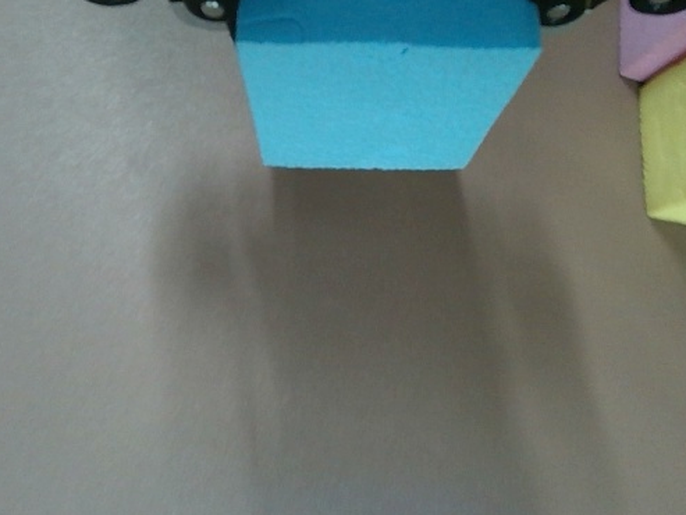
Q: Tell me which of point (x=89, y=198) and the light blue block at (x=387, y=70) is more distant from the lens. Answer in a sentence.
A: Depth comparison of point (x=89, y=198) and the light blue block at (x=387, y=70): the farther is point (x=89, y=198).
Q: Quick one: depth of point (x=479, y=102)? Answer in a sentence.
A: In this image, the depth of point (x=479, y=102) is roughly 119mm.
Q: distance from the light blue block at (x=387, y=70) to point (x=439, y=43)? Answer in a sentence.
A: The light blue block at (x=387, y=70) and point (x=439, y=43) are 12mm apart.
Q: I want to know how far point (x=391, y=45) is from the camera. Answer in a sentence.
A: The distance from the camera to point (x=391, y=45) comes out to 100mm.
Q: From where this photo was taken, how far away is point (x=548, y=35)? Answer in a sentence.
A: In this image, the depth of point (x=548, y=35) is roughly 227mm.
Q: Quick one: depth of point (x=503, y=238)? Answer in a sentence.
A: Along the camera's viewing axis, point (x=503, y=238) is 202mm out.
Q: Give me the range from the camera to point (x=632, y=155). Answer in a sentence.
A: The estimated depth of point (x=632, y=155) from the camera is 223mm.
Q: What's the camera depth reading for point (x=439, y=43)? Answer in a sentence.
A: Point (x=439, y=43) has a depth from the camera of 101mm.
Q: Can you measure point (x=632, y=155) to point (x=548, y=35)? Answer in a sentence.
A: Taking depth into account, point (x=632, y=155) and point (x=548, y=35) are 61mm apart.
